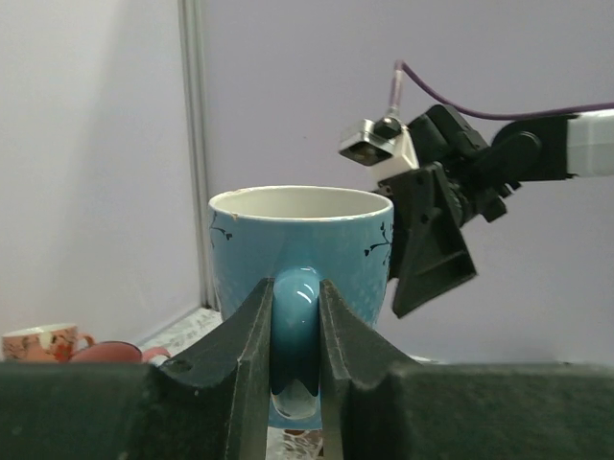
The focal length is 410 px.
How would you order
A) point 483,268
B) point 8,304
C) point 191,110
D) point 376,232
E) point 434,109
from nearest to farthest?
point 376,232 → point 434,109 → point 8,304 → point 483,268 → point 191,110

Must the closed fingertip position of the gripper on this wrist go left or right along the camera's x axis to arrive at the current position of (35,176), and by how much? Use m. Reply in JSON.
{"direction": "left", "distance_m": 0.404}

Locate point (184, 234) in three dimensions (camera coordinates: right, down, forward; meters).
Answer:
(-0.276, 0.010, 0.926)

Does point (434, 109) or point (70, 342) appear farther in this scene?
point (70, 342)

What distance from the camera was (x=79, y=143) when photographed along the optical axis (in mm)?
668

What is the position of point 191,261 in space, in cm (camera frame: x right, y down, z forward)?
(-26.9, 7.2, 95.7)

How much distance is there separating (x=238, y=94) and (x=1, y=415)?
35.52 inches

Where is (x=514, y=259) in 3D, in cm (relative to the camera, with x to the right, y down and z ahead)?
(36.3, 5.1, 71.7)

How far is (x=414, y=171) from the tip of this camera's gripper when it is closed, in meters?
0.24

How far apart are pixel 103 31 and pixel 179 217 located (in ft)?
1.26

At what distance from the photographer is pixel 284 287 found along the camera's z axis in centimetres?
13.2

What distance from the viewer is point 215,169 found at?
935 millimetres

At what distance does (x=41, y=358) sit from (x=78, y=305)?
220mm

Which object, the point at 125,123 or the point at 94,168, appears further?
the point at 125,123

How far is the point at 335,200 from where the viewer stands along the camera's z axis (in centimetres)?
21.9

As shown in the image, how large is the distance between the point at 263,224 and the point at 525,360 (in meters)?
0.76

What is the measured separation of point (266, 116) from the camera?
85.7cm

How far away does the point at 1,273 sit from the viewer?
57.7cm

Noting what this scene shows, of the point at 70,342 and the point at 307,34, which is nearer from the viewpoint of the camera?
the point at 70,342

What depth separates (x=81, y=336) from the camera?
22.24 inches

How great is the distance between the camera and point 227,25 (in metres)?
0.85

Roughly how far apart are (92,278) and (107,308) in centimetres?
6.9

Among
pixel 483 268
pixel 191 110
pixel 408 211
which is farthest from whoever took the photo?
pixel 191 110

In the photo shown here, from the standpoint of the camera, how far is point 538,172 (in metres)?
0.38

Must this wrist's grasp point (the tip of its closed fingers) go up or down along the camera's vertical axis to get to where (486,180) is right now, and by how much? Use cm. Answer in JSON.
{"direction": "up", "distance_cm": 6.8}

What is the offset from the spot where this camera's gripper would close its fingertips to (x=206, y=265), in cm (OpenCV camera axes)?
(-23.8, 6.6, 84.0)

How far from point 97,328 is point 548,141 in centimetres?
74.5
